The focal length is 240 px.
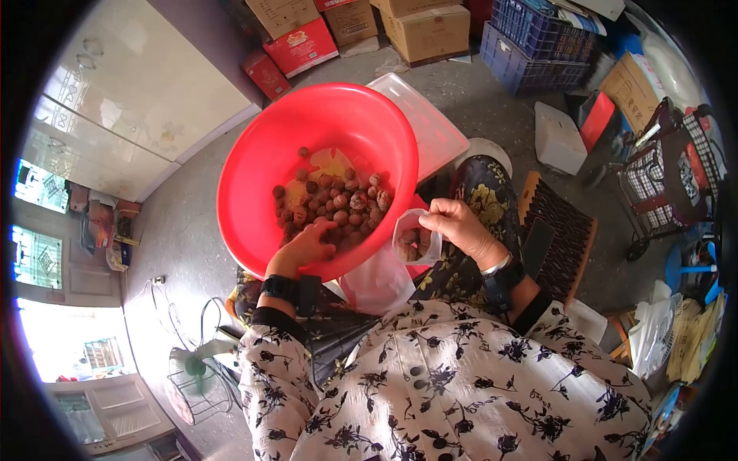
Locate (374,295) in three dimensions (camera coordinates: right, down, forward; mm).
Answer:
(0, 132, 498)

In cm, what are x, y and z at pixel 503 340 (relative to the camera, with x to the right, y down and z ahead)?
(15.6, 12.8, 23.5)

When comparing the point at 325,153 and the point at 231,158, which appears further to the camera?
the point at 325,153

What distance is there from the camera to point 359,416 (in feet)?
0.68

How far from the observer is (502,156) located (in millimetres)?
733

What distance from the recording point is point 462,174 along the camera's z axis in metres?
0.45

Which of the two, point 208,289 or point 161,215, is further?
point 161,215

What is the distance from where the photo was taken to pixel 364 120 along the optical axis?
0.56 metres

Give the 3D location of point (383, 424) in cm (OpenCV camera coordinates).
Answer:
(0.8, 19.1, 18.2)

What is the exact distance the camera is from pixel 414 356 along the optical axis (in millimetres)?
267

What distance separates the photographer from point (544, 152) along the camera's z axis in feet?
2.45

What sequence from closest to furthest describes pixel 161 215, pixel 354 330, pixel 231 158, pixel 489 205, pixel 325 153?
pixel 489 205
pixel 354 330
pixel 231 158
pixel 325 153
pixel 161 215

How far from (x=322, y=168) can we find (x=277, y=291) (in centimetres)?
40.6

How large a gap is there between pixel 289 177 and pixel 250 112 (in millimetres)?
951

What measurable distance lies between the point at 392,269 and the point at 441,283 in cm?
13.9

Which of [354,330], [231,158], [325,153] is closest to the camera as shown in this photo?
[354,330]

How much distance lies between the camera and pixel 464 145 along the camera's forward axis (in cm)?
57.4

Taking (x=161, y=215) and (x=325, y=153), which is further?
(x=161, y=215)

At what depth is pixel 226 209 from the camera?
0.52 m

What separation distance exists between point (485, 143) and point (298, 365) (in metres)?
0.89

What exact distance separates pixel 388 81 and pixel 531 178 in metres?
0.53

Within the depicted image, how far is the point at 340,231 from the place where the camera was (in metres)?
0.53

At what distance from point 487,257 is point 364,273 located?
0.29 m
